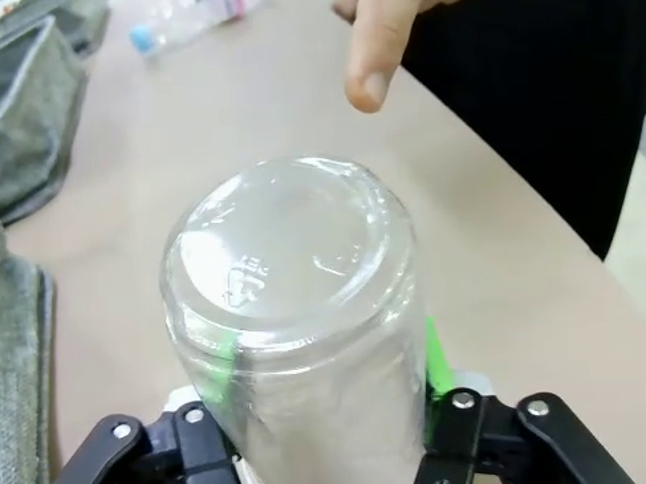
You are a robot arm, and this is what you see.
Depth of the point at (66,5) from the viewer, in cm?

52.6 cm

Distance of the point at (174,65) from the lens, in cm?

46.4 cm

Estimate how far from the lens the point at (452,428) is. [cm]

9.9 cm

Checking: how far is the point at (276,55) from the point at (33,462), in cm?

37.6 cm

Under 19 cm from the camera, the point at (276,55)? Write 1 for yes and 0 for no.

0

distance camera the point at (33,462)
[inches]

6.6 in

